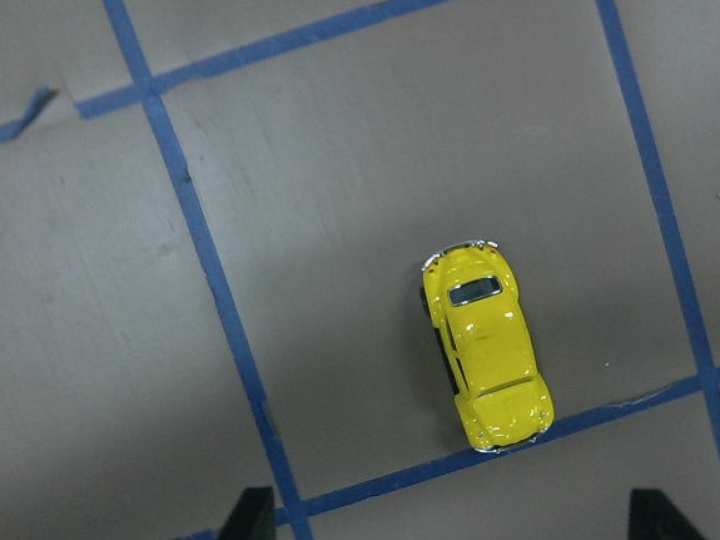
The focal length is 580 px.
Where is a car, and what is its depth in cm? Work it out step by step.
Pixel: (468, 291)
Opposite edges: (454, 246), (518, 444)
Size in the image = sqrt((518 - 454)^2 + (444 - 246)^2) = 208 px
Actual size ≈ 10.2 cm
Depth = focal length * actual size / size in the image = 580 * 10.2 / 208 = 28.4 cm
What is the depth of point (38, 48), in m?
0.27
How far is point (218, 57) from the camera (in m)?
0.28
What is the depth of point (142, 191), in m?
0.28
